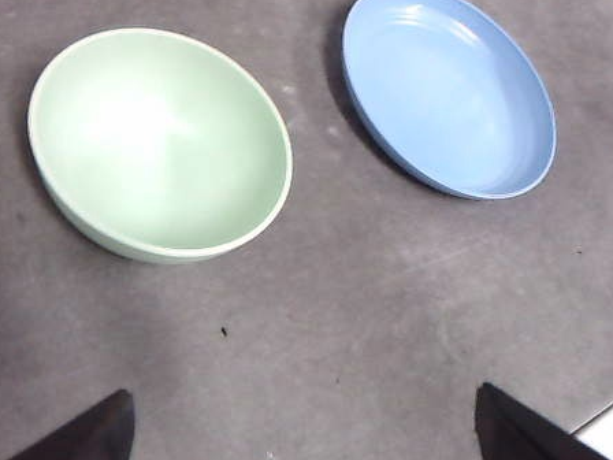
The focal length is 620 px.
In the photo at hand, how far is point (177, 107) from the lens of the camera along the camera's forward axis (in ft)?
1.253

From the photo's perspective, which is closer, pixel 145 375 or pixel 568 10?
pixel 145 375

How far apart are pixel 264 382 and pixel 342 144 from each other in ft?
0.615

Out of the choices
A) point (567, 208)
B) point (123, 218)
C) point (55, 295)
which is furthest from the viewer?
point (567, 208)

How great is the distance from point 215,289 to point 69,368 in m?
0.091

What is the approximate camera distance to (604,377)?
462mm

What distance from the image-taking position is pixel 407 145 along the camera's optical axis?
0.469 meters

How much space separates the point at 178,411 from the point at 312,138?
0.212 meters

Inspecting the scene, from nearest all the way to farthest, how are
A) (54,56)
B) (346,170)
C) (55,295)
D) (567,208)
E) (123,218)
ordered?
(55,295) < (123,218) < (54,56) < (346,170) < (567,208)

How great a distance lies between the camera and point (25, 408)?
29.3 centimetres

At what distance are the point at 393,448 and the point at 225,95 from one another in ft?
0.766

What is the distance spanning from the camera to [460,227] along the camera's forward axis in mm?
467

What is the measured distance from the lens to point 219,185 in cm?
37.4

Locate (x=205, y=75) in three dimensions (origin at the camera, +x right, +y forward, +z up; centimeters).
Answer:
(-5.9, 37.2, 9.1)

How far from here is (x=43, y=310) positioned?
315 millimetres

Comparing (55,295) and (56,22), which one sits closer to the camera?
(55,295)

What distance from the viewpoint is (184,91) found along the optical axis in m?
0.377

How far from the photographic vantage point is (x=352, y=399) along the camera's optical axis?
367 millimetres

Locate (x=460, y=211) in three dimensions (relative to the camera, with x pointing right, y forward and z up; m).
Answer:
(0.117, 0.474, 0.014)

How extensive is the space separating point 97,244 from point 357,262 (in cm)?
16.5

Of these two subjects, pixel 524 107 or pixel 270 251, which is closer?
pixel 270 251

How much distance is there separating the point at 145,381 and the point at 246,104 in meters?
0.169

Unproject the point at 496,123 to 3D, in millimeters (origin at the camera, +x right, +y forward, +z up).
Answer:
(160, 530, 89)
